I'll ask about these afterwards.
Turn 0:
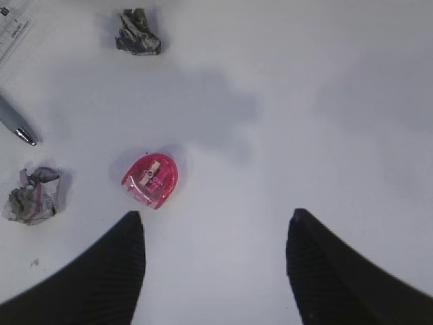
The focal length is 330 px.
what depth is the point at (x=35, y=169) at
26.4 centimeters

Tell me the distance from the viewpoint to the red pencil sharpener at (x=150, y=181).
25.6 centimeters

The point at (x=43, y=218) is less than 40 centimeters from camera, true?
yes

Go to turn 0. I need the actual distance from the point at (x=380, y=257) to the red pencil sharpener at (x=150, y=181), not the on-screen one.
20.2 centimeters

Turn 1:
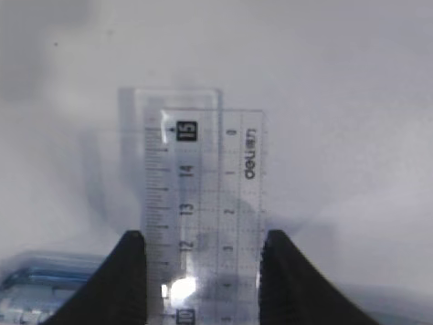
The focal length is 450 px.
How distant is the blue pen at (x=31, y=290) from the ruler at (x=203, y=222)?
5.8 centimeters

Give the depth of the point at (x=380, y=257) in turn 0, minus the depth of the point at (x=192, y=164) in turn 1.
15.9 centimeters

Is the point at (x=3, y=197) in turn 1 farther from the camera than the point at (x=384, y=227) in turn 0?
no

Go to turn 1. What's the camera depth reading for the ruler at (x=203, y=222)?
12.6 centimeters

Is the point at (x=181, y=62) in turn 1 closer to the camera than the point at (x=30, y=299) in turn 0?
no

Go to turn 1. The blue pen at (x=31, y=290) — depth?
13.6 centimeters

